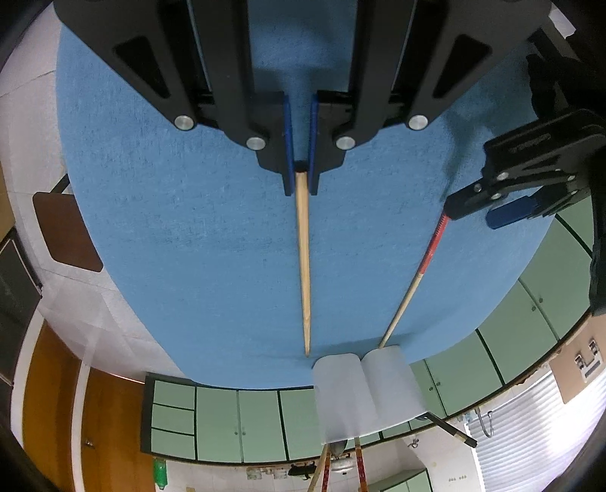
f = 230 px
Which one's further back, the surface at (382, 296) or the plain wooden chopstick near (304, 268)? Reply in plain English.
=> When the surface at (382, 296) and the plain wooden chopstick near (304, 268) are compared by camera distance, the farther is the surface at (382, 296).
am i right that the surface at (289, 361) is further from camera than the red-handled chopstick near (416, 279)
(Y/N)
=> Y
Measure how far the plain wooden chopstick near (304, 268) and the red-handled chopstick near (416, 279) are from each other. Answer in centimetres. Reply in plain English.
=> In the real scene, the plain wooden chopstick near (304, 268) and the red-handled chopstick near (416, 279) are separated by 11.9cm, point to point.
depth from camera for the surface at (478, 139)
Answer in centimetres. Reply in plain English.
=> From the viewpoint of this photo, the surface at (478, 139) is 12.2cm away.
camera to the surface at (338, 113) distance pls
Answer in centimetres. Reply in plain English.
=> In this image, the depth of the surface at (338, 113) is roughly 6.6cm.
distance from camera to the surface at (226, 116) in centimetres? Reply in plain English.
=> The camera depth at the surface at (226, 116) is 6.2cm.
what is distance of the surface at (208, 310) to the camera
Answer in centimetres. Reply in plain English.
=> Looking through the camera, the surface at (208, 310) is about 19.4cm away.
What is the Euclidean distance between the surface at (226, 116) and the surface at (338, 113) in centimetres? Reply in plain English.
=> As the crow flies, the surface at (226, 116) to the surface at (338, 113) is 3.5cm.
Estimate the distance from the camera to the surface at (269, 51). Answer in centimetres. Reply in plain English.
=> In this image, the depth of the surface at (269, 51) is roughly 8.2cm.
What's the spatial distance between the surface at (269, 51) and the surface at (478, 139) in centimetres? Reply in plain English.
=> In the real scene, the surface at (269, 51) and the surface at (478, 139) are separated by 15.4cm, point to point.
